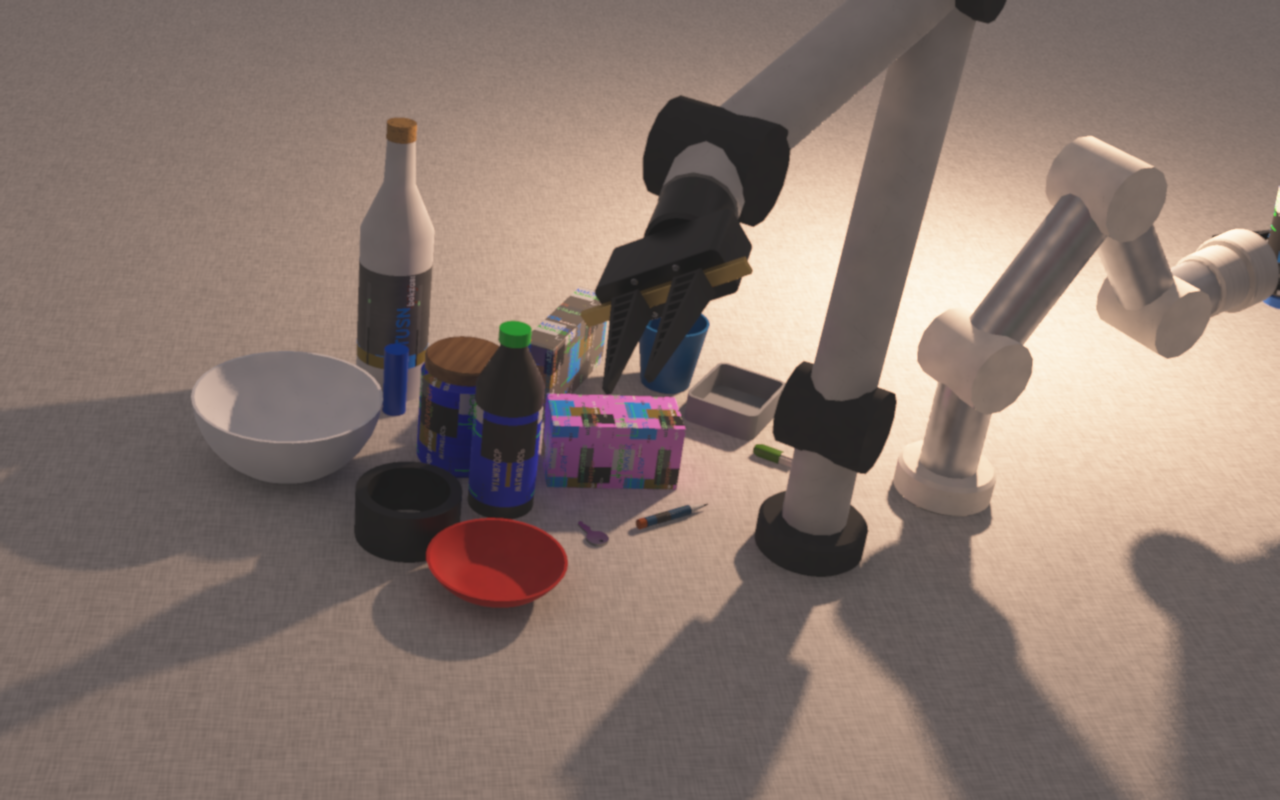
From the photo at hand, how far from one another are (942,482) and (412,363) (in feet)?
1.865

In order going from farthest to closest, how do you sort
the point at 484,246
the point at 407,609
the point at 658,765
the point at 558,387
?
the point at 484,246, the point at 558,387, the point at 407,609, the point at 658,765

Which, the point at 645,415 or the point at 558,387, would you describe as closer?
the point at 645,415

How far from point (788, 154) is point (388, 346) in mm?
559

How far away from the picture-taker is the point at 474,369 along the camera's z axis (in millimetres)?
1458

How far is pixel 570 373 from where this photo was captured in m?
1.659

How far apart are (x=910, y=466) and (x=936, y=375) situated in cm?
10.5

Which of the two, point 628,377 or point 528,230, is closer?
point 628,377

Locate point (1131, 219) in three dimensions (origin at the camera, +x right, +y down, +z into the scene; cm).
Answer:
(47.7, -17.5, 146.8)

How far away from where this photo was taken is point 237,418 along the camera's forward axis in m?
1.512

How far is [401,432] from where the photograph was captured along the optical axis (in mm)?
1571

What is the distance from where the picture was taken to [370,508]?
1358 millimetres

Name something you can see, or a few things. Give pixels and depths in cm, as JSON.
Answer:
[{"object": "bowl", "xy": [287, 413], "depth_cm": 154.1}]

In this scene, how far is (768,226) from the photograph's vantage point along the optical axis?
7.182ft

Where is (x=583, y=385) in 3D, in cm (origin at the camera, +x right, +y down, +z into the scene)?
(-6.4, -1.6, 170.6)

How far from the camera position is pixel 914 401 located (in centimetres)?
176.6

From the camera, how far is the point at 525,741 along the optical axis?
1.187 meters

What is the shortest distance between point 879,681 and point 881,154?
1.485 feet
